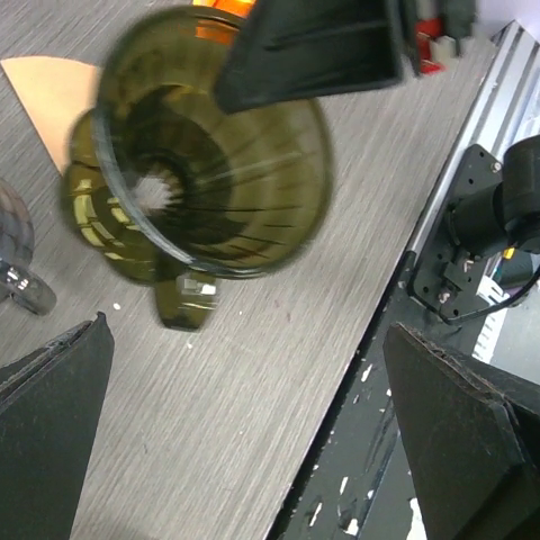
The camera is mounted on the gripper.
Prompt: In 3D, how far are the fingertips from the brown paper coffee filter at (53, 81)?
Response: Close to 12.7 in.

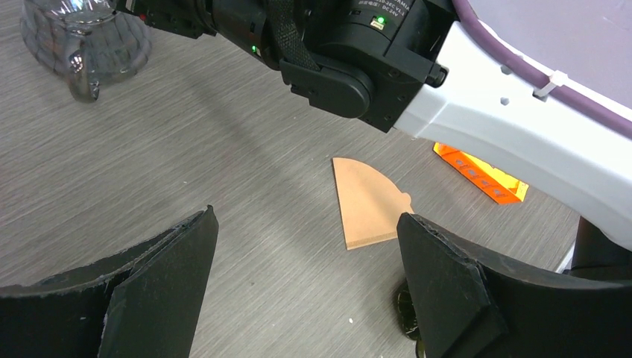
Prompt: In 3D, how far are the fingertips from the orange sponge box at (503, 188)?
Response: Close to 17.0 in.

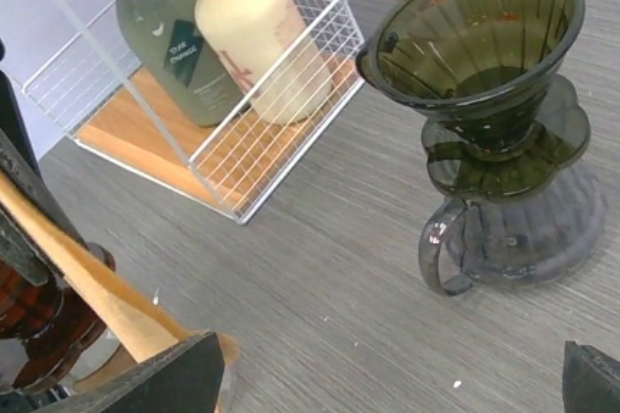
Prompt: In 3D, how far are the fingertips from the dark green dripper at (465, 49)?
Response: Close to 9.6 in.

